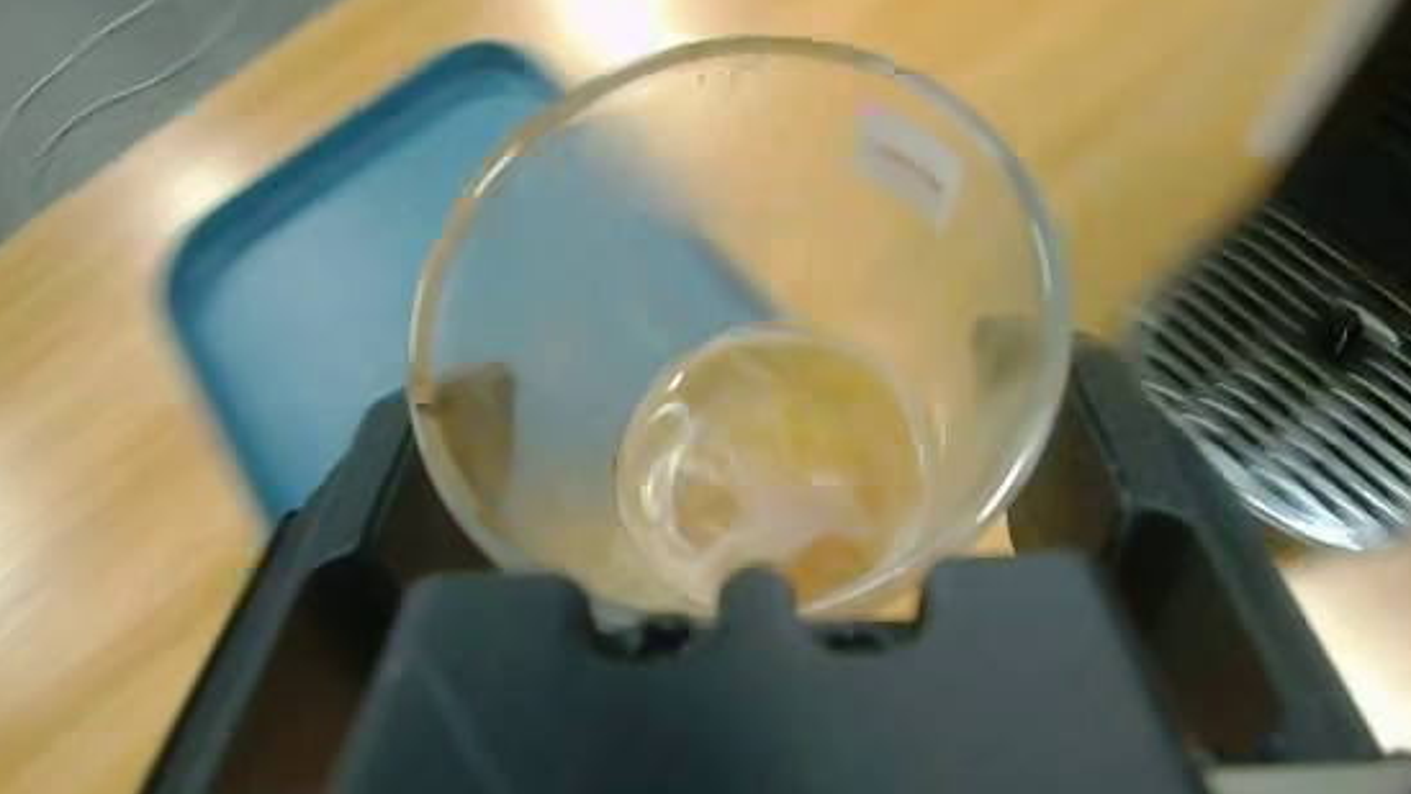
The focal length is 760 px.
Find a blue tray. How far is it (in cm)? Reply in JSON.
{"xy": [294, 283], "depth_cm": 28.0}
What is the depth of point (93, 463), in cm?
26.7
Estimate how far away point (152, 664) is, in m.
0.239
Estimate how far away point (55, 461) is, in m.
0.270
